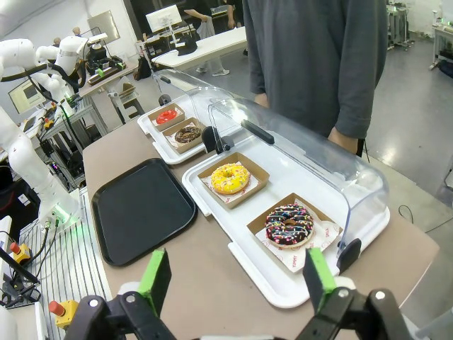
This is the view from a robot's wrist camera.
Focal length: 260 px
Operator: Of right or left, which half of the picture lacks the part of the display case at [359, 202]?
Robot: Left.
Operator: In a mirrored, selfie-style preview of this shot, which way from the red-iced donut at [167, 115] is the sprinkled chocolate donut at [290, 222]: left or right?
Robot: Left.
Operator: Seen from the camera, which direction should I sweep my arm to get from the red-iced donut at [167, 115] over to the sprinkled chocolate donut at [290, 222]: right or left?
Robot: Right.
